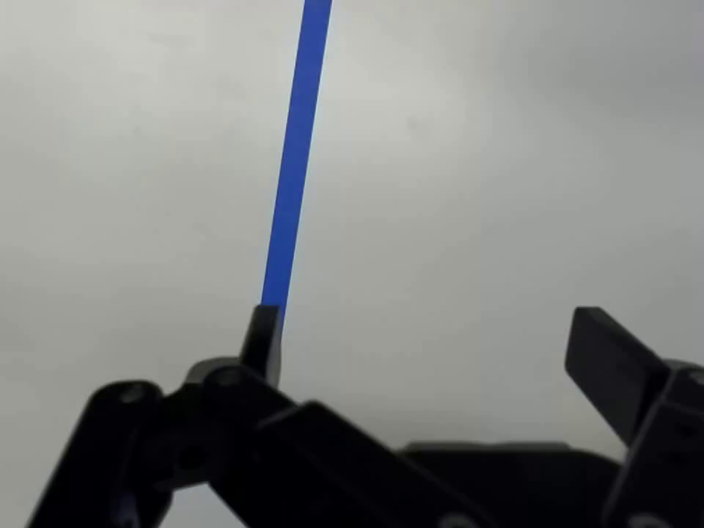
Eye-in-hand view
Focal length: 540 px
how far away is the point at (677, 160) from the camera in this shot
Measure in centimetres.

roughly 43.2 centimeters

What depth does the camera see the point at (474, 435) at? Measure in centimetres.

roughly 46.8 centimeters

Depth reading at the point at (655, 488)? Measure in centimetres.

roughly 7.9 centimeters

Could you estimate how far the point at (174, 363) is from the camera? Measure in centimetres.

roughly 49.7 centimeters

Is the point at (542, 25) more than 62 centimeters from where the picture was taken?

no

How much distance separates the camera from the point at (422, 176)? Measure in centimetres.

roughly 45.6 centimeters

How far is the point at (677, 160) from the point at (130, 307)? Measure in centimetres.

roughly 48.0 centimeters

